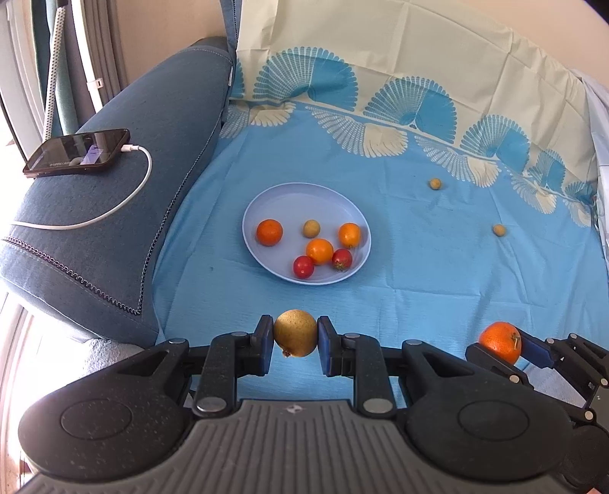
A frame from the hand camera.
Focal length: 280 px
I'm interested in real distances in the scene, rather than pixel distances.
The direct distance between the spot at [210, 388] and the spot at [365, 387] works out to 4 cm.
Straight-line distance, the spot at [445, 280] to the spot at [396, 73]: 51 cm.
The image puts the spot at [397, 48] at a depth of 51 cm.
